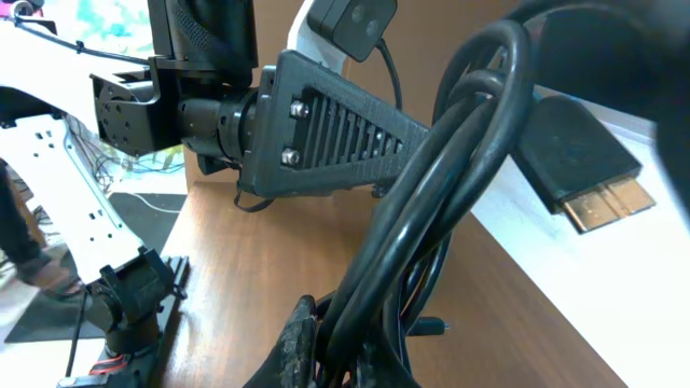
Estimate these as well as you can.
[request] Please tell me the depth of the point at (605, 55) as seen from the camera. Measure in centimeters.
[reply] 77.9 centimeters.
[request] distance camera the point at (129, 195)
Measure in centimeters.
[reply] 196.6 centimeters.
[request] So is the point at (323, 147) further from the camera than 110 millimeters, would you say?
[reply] Yes.
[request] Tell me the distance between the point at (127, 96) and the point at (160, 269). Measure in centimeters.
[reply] 26.9 centimeters.
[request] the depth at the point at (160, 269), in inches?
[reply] 17.6 inches.
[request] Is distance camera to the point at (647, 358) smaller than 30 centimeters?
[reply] No.
